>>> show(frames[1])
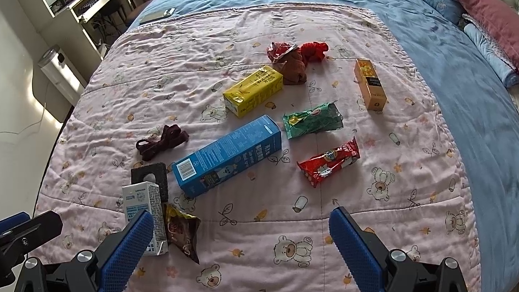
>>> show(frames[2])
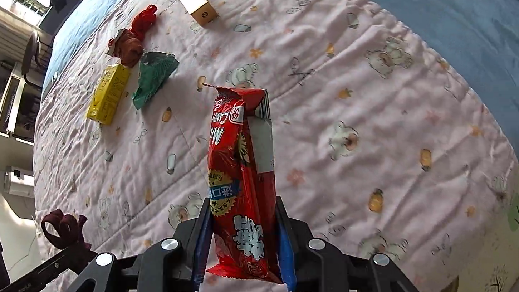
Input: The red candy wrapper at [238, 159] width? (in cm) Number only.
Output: 3.2
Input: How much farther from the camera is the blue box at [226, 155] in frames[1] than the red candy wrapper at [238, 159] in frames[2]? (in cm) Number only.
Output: 23.2
